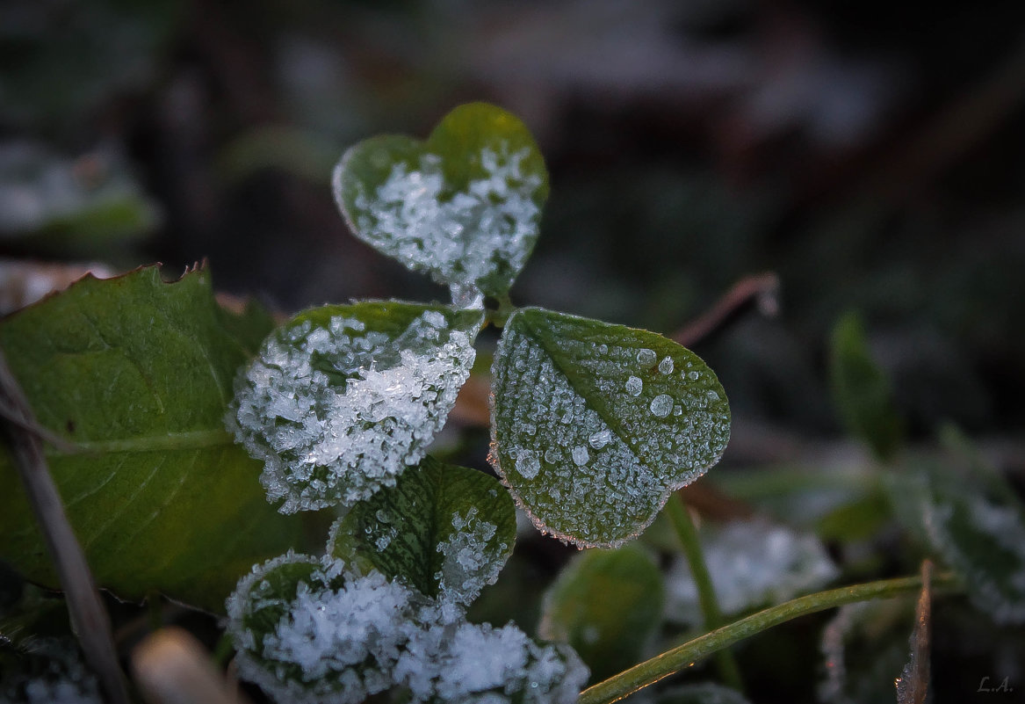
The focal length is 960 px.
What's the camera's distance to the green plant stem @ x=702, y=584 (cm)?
5.0 centimetres

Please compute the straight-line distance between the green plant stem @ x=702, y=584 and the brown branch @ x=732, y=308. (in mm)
17 millimetres

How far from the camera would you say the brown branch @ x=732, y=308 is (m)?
0.058 metres

